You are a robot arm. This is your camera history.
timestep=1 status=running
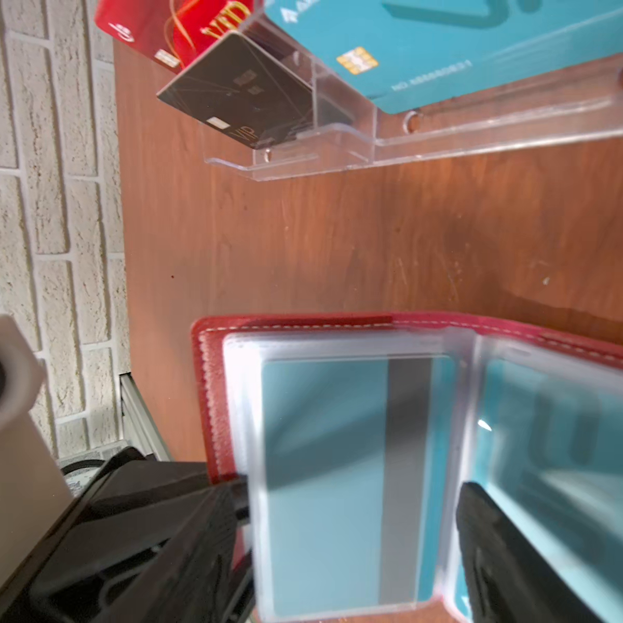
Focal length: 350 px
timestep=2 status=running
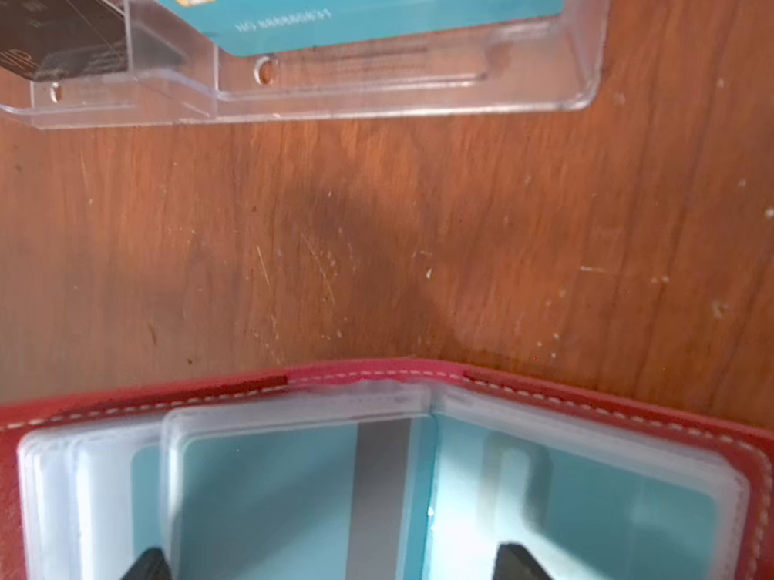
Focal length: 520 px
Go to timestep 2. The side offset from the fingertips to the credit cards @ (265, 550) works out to 12 millimetres to the left.
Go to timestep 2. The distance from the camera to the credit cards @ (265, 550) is 96 millimetres.
